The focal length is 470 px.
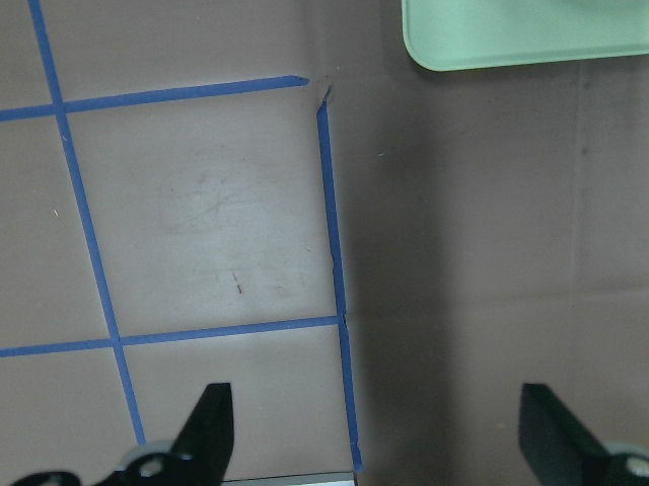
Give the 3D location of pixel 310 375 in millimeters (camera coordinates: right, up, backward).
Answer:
(-25, -147, -524)

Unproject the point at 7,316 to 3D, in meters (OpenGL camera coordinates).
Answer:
(-0.345, -0.079, -0.501)

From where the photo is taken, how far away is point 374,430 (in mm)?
545

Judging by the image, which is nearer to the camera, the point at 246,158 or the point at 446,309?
the point at 246,158

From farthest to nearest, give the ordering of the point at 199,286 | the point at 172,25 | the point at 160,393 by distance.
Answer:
the point at 160,393 > the point at 199,286 > the point at 172,25

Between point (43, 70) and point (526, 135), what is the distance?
1.488 feet

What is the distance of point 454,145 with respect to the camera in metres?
0.454

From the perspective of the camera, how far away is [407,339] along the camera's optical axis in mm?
512

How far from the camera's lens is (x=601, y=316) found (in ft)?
1.660

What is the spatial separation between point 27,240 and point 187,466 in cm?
47.4

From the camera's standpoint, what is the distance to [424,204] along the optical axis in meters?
0.470

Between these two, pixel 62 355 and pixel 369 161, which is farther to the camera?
pixel 62 355

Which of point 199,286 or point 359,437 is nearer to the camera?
point 199,286

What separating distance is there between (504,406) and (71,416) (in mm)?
492

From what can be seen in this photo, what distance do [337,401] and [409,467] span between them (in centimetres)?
12.5

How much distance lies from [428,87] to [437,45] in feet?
0.122

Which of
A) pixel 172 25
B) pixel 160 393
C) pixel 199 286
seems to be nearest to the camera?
pixel 172 25

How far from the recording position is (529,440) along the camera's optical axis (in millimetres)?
127

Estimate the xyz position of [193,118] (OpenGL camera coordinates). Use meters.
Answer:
(-0.131, 0.116, -0.445)

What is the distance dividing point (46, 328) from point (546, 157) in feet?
1.783

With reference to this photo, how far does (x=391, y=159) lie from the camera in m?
0.458

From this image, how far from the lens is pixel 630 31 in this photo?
0.425m

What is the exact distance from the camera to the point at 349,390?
529mm
